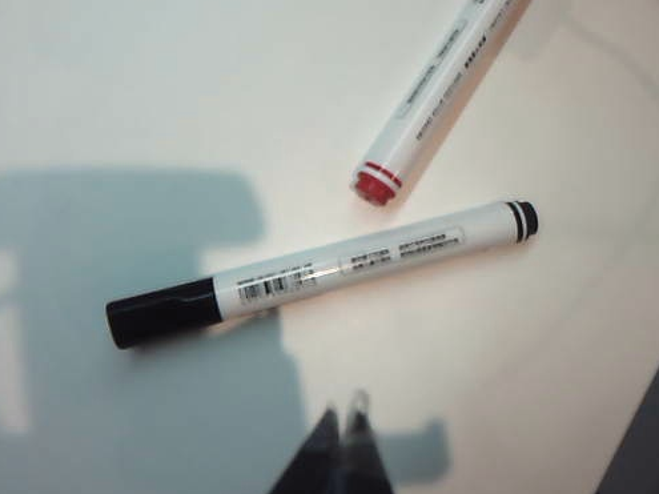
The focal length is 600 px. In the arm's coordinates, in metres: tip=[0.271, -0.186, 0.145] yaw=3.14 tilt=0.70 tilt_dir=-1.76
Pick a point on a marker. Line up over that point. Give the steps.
Marker: pixel (254, 288)
Spot straight below the gripper: (320, 362)
Offset right in the picture ≈ -0.023 m
Offset up in the picture ≈ 0.024 m
Picture right, in the arm's axes = (cos(yaw), sin(yaw)) = (cos(3.14), sin(3.14)) = (-1.000, 0.002)
Picture up, in the arm's axes = (-sin(yaw), cos(yaw)) = (-0.002, -1.000)
Move = offset right × picture right + offset up × picture up = -0.023 × (-1.000, 0.002) + 0.024 × (-0.002, -1.000) = (0.023, -0.024) m
New position = tip + move = (0.271, -0.186) + (0.023, -0.024) = (0.294, -0.210) m
Distance to move = √(0.023² + (-0.024)²) = 0.033 m
Already lined up (within 0.02 m)? 0.033 ≥ 0.02, so no
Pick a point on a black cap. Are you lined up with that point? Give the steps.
Black cap: pixel (145, 317)
Spot straight below the gripper: (320, 362)
Offset right in the picture ≈ -0.054 m
Offset up in the picture ≈ 0.015 m
Picture right, in the arm's axes = (cos(yaw), sin(yaw)) = (cos(3.14), sin(3.14)) = (-1.000, 0.002)
Picture up, in the arm's axes = (-sin(yaw), cos(yaw)) = (-0.002, -1.000)
Move = offset right × picture right + offset up × picture up = -0.054 × (-1.000, 0.002) + 0.015 × (-0.002, -1.000) = (0.054, -0.015) m
New position = tip + move = (0.271, -0.186) + (0.054, -0.015) = (0.325, -0.201) m
Distance to move = √(0.054² + (-0.015)²) = 0.056 m
Lined up (within 0.02 m)? 0.056 ≥ 0.02, so no
